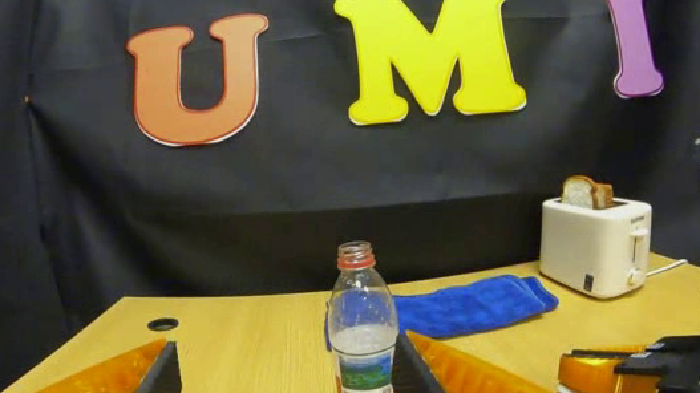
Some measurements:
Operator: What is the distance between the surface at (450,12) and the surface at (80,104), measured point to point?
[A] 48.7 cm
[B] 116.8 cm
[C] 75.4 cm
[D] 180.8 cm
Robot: C
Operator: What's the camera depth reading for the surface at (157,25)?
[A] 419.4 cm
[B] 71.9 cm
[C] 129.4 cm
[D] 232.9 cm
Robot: B
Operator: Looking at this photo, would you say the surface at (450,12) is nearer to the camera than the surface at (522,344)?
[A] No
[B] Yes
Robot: A
